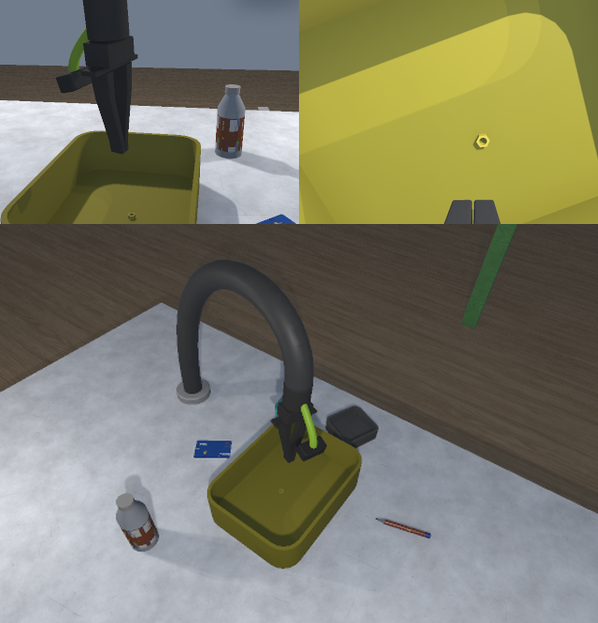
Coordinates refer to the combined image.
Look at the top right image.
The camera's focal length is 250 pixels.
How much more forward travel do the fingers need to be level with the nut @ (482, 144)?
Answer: 114mm more.
